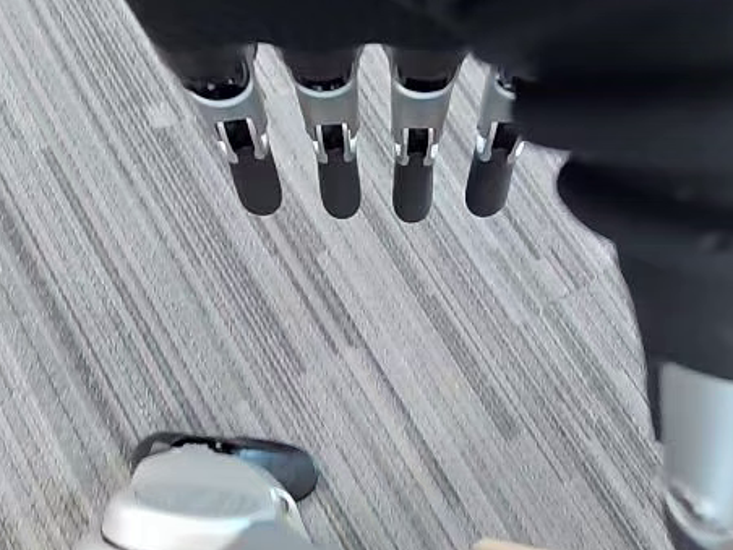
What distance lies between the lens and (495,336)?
2.293ft

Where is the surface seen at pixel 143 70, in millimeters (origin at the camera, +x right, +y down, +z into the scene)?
(-293, -270, 694)

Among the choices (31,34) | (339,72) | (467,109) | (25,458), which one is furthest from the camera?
(467,109)

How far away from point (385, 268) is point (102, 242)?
34.6 cm

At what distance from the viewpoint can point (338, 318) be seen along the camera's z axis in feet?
2.113

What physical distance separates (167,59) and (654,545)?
0.813 meters

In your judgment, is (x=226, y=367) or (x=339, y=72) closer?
(x=339, y=72)

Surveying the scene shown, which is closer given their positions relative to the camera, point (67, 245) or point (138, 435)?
point (138, 435)

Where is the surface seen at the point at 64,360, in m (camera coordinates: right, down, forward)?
(-0.317, 0.092, 0.541)

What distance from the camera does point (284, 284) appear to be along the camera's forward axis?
64.1cm

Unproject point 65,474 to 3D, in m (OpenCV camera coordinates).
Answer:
(-0.296, 0.198, 0.501)

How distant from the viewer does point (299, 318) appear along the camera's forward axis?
630 mm

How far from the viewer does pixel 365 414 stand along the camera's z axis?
606 mm

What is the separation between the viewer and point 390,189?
744 millimetres

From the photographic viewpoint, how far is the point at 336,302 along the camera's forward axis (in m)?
0.651

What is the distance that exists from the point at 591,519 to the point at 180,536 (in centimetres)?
57.9

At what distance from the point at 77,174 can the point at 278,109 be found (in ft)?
0.903

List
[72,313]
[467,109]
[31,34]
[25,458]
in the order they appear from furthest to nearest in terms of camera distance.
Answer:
1. [467,109]
2. [31,34]
3. [72,313]
4. [25,458]

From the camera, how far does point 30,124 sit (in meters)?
0.625

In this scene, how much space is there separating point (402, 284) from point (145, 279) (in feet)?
1.060

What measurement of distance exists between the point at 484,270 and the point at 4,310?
1.941ft

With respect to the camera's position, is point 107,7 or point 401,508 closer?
point 401,508

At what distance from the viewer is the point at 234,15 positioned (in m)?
0.078
